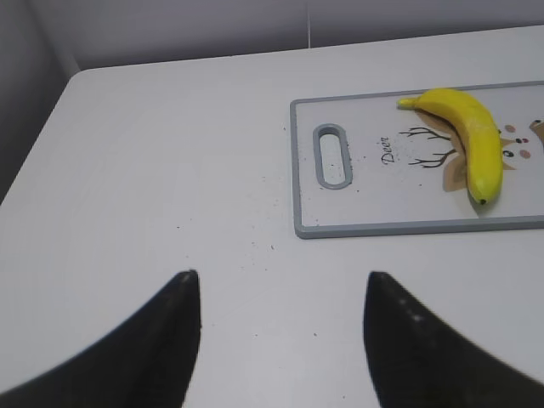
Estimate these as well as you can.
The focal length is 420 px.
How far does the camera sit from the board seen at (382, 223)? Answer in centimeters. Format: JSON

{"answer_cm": 42}

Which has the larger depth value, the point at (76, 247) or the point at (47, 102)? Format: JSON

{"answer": "point at (47, 102)"}

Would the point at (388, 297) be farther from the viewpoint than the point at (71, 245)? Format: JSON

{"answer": false}

